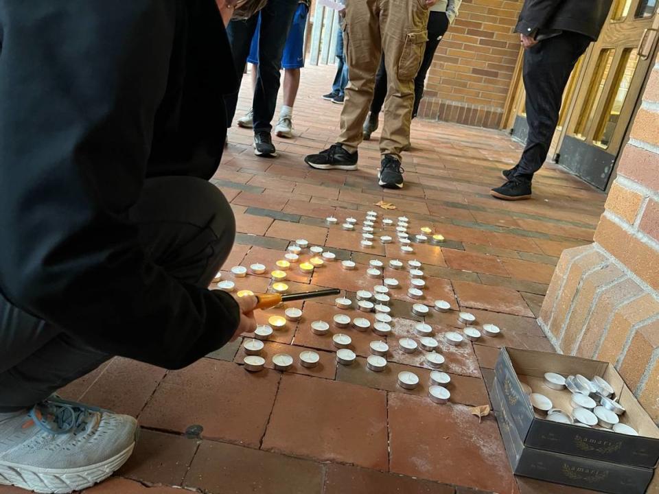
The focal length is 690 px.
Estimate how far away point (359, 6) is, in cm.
305.8
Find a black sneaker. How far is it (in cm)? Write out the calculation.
Location: (333, 159)
Endpoints: (304, 159), (356, 158)
Apparent span = √((356 - 304)² + (159 - 158)²) = 52 px
Actual span ≈ 25.1 cm
Distance = focal length × actual span / apparent span = 690 × 25.1 / 52 = 333.1 cm
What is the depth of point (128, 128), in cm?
133.4
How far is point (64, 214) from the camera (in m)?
1.305
